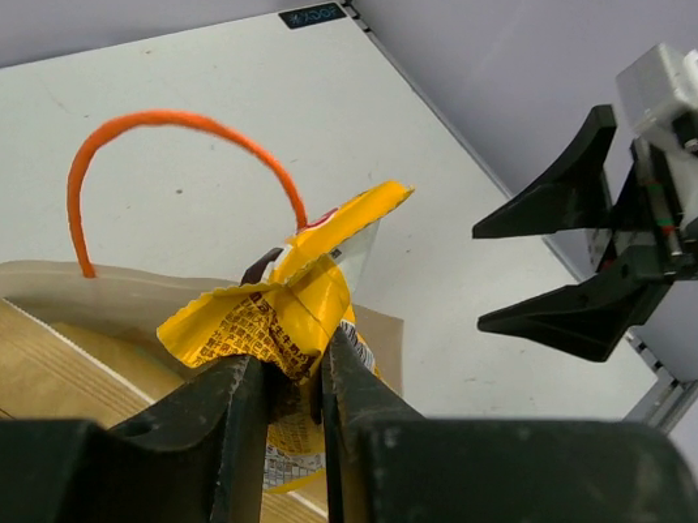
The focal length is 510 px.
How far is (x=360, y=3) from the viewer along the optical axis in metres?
0.828

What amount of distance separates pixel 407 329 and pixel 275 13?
19.30 inches

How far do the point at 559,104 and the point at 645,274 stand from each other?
1.544ft

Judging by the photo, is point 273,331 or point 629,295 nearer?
point 273,331

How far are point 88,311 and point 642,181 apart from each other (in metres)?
0.293

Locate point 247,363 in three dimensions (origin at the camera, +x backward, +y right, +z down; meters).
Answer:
(-0.109, -0.022, 0.022)

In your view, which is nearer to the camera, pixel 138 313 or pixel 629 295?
pixel 138 313

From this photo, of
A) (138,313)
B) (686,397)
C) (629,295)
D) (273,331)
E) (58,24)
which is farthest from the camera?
(686,397)

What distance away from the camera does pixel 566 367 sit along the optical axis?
611mm

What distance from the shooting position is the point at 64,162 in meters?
0.511

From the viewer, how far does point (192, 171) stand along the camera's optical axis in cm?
55.9

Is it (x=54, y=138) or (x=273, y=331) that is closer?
(x=273, y=331)

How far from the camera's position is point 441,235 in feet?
2.103

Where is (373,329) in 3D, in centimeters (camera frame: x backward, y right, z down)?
(-25.3, 1.2, 3.4)

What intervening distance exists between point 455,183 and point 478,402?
0.958 ft

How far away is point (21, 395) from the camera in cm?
20.9

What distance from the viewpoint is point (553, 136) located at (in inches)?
26.90

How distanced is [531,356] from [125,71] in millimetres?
580

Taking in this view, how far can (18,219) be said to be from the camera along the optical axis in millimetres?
466

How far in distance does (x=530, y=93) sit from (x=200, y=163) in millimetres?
431

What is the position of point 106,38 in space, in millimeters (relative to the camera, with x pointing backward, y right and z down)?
(-605, -292, -269)

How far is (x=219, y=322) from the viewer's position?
120 mm

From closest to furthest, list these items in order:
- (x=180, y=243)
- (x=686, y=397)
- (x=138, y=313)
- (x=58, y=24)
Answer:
1. (x=138, y=313)
2. (x=180, y=243)
3. (x=58, y=24)
4. (x=686, y=397)
